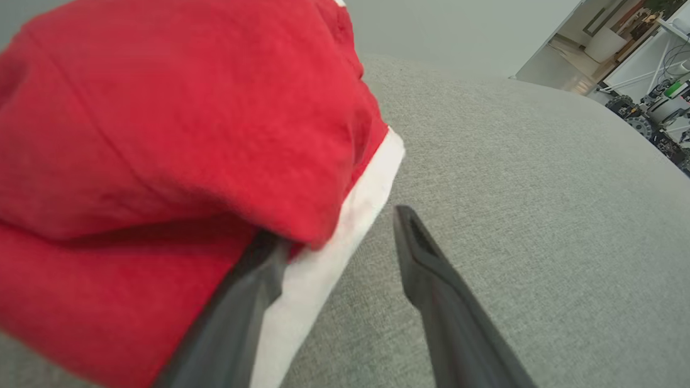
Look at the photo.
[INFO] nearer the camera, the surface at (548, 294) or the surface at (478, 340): surface at (478, 340)
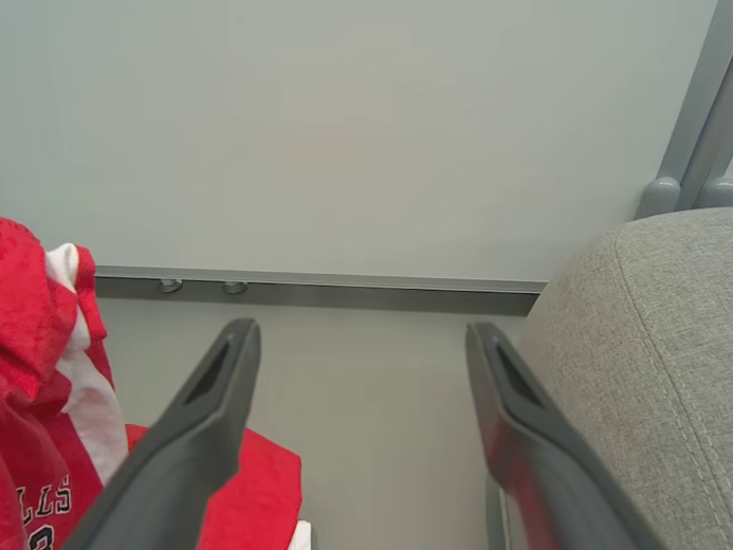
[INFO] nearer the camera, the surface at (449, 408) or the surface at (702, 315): surface at (702, 315)
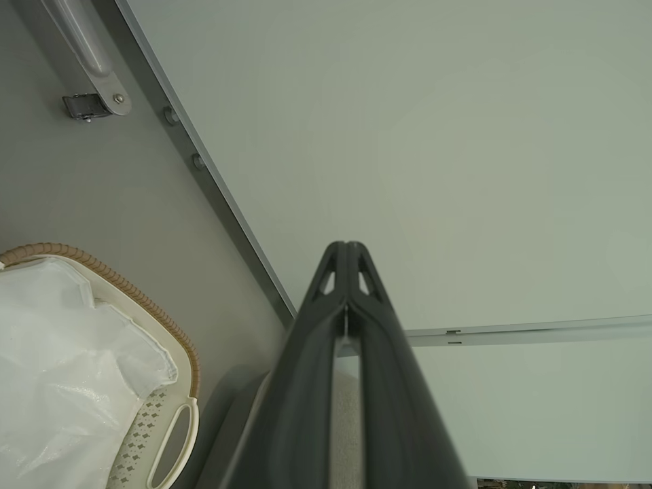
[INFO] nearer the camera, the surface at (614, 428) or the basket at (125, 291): basket at (125, 291)
